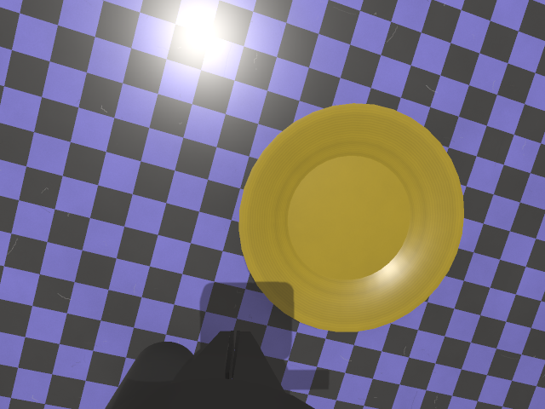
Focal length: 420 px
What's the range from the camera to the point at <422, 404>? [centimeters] Around 34.9 cm.
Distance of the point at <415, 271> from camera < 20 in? Yes.
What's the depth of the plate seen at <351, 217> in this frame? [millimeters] Around 315 mm.
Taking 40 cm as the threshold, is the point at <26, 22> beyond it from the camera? No.
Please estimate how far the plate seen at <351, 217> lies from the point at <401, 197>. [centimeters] Around 4.1 cm.
